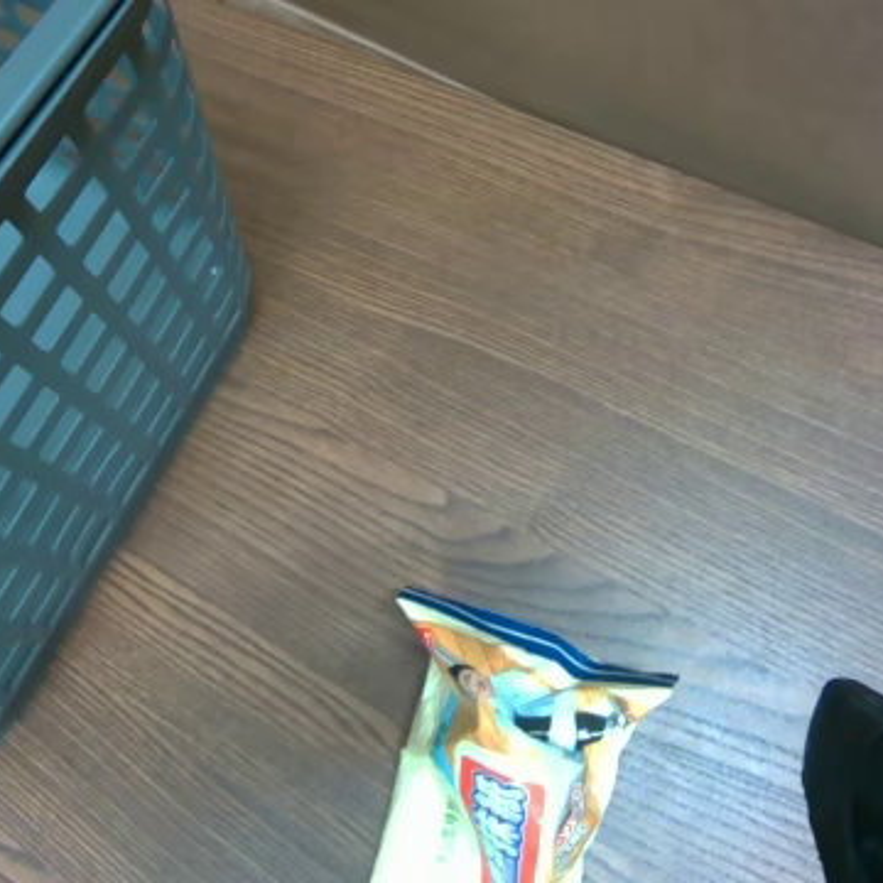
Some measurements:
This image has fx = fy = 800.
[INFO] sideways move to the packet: right: 2.7 inches
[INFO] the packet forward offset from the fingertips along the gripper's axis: 7.6 inches
